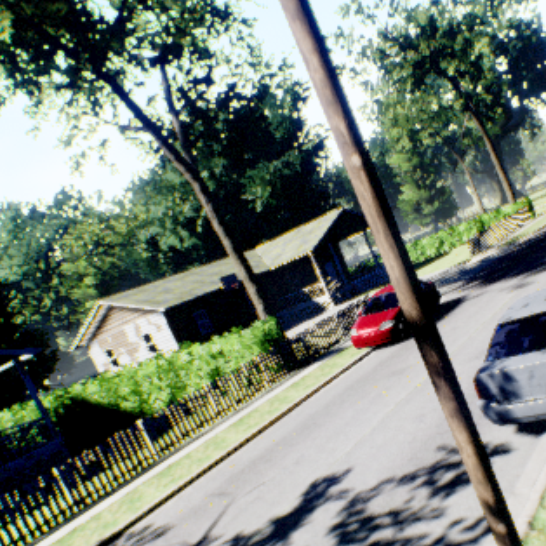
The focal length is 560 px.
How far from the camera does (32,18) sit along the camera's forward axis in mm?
22243

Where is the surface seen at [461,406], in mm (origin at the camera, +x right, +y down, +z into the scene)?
(1472, 1040, 4094)

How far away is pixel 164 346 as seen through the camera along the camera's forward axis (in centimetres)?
3851

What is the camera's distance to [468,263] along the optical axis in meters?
32.6

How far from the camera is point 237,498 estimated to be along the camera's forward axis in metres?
10.6

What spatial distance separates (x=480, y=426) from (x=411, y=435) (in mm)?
1442

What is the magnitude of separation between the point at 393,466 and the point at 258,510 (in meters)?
2.54

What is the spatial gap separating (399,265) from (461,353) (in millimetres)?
10360

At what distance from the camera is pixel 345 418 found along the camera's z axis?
1253 cm

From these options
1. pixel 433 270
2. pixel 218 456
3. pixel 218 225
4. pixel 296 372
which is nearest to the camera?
pixel 218 456

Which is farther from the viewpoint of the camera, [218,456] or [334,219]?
[334,219]

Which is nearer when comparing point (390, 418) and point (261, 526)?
point (261, 526)

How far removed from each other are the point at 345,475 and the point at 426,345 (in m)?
5.88

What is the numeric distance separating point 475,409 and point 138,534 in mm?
7011

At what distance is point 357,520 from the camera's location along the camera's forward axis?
7.43 meters

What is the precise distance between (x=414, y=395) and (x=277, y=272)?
34.0m

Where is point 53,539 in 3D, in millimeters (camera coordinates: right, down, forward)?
(-4822, 6018, 13051)

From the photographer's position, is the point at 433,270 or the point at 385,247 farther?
the point at 433,270

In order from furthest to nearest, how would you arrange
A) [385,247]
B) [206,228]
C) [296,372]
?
[206,228] → [296,372] → [385,247]

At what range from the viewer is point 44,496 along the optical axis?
14.4 metres

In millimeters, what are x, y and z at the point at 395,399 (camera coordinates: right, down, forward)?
(2796, 2884, 12233)

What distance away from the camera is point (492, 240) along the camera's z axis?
37.3 metres

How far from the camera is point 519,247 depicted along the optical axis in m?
29.7
